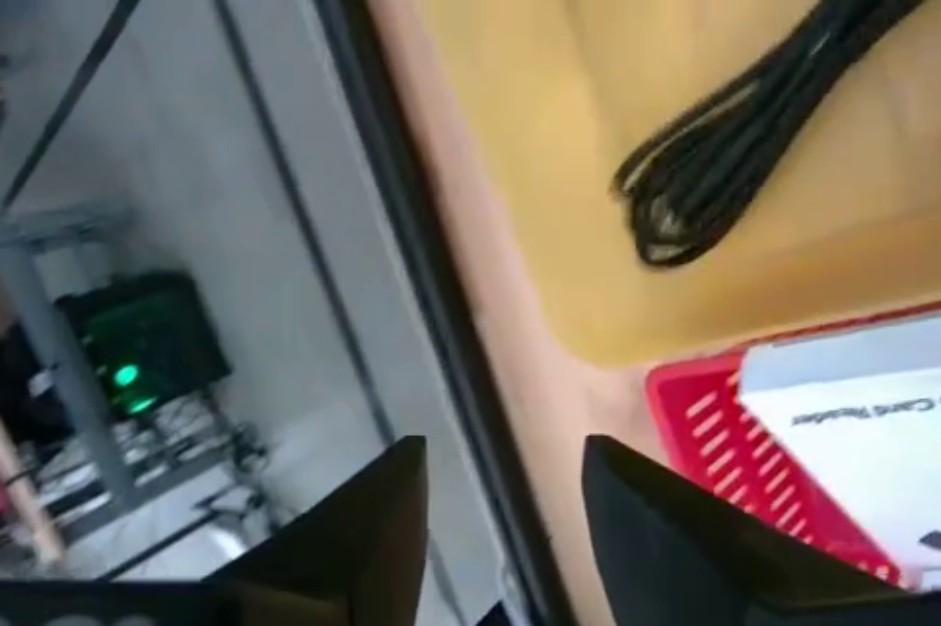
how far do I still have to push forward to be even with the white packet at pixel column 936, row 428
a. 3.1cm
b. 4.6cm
a. 3.1cm
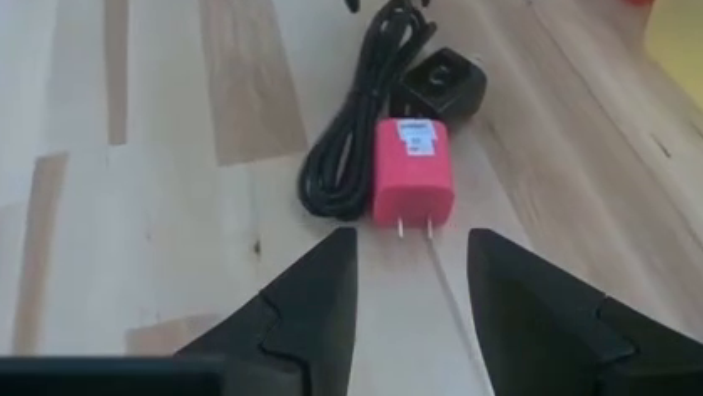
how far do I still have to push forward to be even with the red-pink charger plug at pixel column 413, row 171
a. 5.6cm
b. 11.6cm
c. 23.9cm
b. 11.6cm
